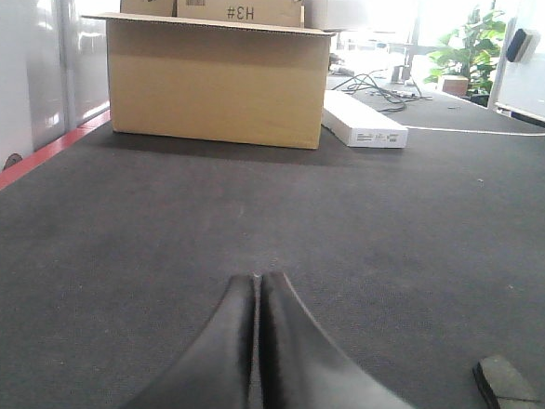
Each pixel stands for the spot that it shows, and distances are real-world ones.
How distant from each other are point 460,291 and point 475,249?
0.12 m

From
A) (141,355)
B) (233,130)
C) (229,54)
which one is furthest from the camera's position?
(233,130)

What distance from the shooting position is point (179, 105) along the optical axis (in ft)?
3.15

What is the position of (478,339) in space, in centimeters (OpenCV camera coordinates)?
(18.2, 12.0, 42.0)

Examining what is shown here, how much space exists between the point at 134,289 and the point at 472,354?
308mm

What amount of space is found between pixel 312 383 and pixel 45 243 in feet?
1.69

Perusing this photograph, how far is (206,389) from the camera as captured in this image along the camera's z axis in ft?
0.23

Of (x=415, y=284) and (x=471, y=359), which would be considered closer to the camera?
(x=471, y=359)

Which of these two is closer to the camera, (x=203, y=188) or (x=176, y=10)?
(x=203, y=188)

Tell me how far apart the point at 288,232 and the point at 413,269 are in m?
0.16

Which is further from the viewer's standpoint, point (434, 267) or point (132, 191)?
point (132, 191)

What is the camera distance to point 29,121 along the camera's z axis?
0.85m

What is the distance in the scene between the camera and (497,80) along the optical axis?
1.79m

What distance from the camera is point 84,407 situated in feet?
1.02

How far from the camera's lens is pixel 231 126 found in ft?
3.21

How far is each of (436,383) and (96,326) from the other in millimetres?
277

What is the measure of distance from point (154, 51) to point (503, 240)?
0.71m

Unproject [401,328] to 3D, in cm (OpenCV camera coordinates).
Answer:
(11.6, 11.2, 42.4)

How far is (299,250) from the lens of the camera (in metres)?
0.55

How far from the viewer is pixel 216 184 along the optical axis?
0.74 meters

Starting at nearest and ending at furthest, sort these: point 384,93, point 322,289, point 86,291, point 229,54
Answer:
point 86,291 < point 322,289 < point 229,54 < point 384,93

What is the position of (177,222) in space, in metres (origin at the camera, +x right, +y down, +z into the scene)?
(-0.124, 0.024, 0.593)

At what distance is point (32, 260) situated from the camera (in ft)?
1.56
